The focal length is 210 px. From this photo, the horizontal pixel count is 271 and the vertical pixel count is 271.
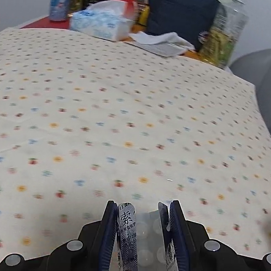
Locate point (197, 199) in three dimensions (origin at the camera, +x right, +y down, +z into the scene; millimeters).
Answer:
(63, 65, 199)

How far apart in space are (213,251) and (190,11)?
62.1cm

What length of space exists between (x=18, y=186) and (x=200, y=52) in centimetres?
57.6

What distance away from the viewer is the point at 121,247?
9.7 cm

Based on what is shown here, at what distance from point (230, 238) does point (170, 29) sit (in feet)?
1.863

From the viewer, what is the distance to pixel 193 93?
36.4cm

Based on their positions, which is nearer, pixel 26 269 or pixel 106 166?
pixel 26 269

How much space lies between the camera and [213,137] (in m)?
0.284

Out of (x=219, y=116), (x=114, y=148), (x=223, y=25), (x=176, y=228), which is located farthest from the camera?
(x=223, y=25)

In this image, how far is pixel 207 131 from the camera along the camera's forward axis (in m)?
0.292

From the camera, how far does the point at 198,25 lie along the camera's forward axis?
21.09 inches

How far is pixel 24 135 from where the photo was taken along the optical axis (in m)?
0.208

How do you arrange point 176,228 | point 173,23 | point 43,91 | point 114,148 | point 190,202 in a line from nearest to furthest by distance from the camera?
point 176,228
point 190,202
point 114,148
point 43,91
point 173,23

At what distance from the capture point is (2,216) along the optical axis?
0.139 metres

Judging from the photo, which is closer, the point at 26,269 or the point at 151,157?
the point at 26,269

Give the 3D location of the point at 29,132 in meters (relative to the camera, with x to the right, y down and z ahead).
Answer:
(-0.118, -0.005, 0.212)

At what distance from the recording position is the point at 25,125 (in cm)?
21.9

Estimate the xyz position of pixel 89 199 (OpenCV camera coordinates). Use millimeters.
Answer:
(-40, 55, 173)

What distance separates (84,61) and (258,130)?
34.9 cm

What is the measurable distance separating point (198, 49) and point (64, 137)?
526mm

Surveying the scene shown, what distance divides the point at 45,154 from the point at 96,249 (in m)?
0.149

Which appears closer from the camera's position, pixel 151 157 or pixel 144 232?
pixel 144 232

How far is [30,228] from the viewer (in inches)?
5.51
